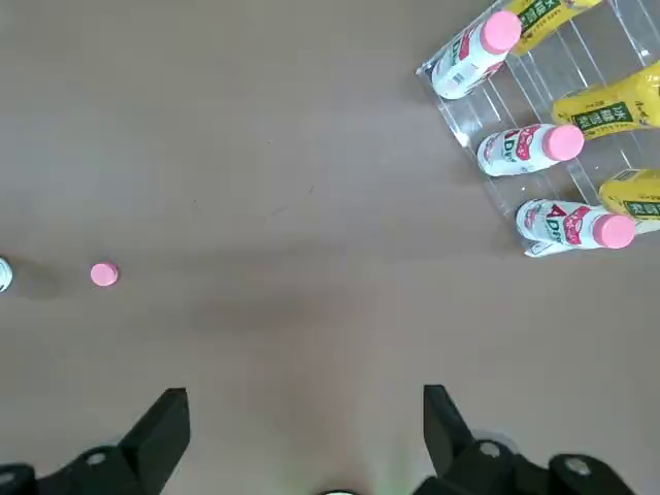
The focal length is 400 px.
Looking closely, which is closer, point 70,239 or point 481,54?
point 481,54

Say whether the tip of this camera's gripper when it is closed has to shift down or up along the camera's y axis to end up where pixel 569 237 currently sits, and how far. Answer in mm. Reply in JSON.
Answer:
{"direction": "up", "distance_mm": 70}

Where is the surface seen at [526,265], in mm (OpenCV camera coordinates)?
(327, 27, 666)

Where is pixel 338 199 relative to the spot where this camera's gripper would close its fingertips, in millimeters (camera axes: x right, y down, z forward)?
(21, -136, 495)

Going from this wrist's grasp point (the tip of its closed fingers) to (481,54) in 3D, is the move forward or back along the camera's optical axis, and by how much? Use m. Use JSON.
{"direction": "forward", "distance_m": 0.291}

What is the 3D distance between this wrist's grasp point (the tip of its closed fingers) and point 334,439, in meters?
0.63

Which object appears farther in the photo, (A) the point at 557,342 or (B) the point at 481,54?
(A) the point at 557,342

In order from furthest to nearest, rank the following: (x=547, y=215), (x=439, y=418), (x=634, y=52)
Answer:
(x=634, y=52) → (x=547, y=215) → (x=439, y=418)

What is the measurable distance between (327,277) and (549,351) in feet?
1.33

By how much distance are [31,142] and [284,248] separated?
1.441ft

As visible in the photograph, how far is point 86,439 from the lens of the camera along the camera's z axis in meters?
0.72

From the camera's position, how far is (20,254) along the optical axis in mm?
666

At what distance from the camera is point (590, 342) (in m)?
0.69

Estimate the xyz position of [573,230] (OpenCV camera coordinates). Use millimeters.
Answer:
(304, -24, 497)

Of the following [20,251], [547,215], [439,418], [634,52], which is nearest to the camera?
[439,418]

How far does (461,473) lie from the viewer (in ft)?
0.29

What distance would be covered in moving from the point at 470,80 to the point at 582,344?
49.0 centimetres

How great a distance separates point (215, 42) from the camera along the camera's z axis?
0.61m

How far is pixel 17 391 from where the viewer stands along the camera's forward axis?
707 millimetres

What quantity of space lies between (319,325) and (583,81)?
22.03 inches

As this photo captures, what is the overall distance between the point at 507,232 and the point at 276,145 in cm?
40.3

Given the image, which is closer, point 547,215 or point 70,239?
point 547,215

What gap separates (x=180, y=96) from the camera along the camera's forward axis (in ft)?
2.05

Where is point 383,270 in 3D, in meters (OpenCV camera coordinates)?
(0.086, 0.036, 0.669)

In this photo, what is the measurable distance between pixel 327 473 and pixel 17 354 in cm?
59.1

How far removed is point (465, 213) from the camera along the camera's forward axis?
65.4cm

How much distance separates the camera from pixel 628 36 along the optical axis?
571 millimetres
